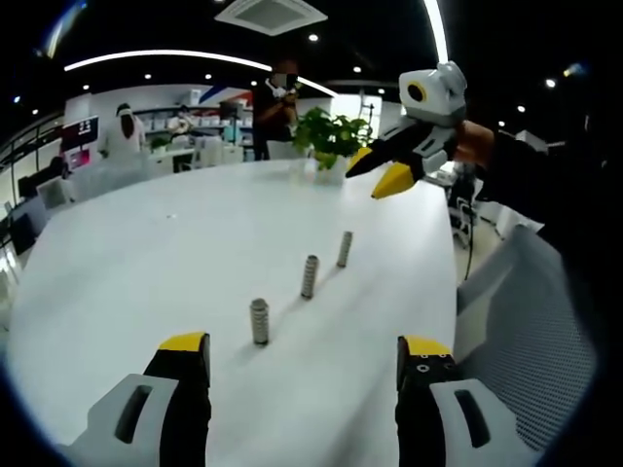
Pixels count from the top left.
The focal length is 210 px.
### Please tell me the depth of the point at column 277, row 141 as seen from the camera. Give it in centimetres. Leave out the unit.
140.0

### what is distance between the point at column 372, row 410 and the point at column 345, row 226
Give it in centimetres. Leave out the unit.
38.8

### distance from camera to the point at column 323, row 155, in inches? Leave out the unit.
30.1

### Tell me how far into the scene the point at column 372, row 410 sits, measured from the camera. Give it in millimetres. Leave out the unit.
127

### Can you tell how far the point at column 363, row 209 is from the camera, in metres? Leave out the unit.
0.604

